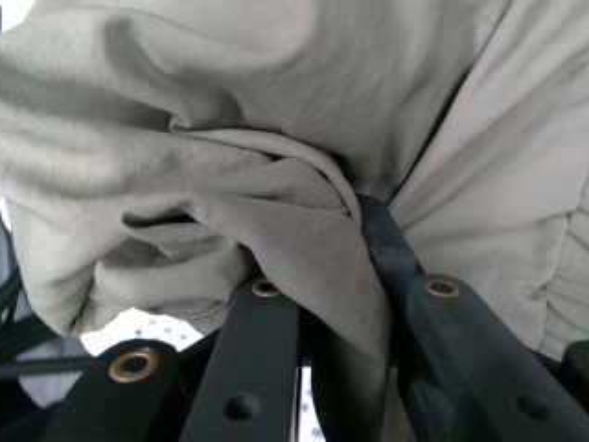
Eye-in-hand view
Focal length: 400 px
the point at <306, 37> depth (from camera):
3.5 inches
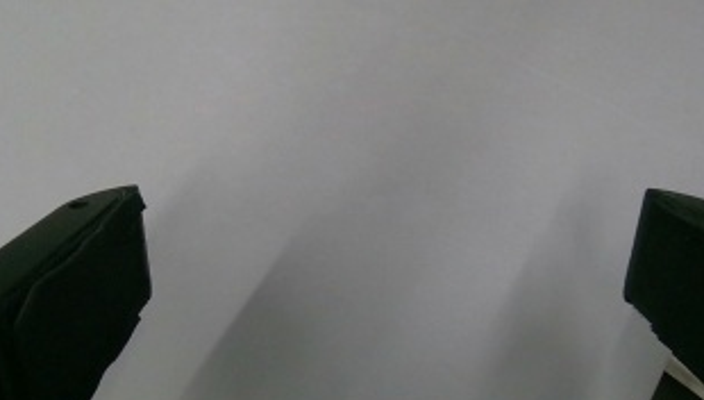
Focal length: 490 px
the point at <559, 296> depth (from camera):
4.8 inches
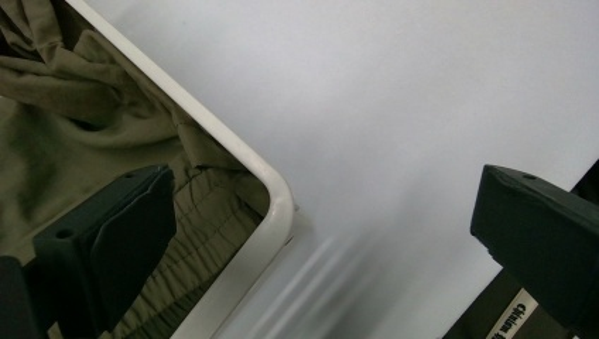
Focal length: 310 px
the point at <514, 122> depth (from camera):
6.4 inches
